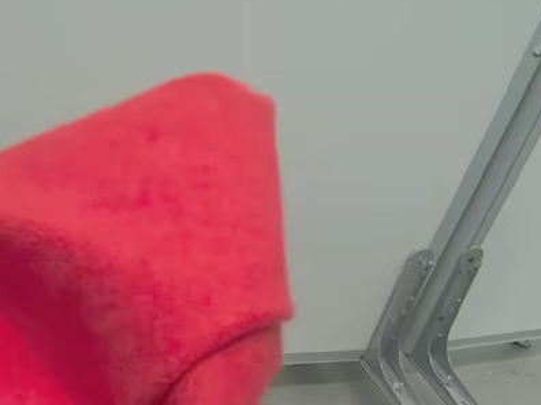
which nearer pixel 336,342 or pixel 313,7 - pixel 313,7
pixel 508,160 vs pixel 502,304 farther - pixel 502,304
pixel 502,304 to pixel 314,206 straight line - 39.4 cm
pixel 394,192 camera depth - 80.5 cm
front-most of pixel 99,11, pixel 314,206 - pixel 99,11
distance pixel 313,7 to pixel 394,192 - 24.0 cm
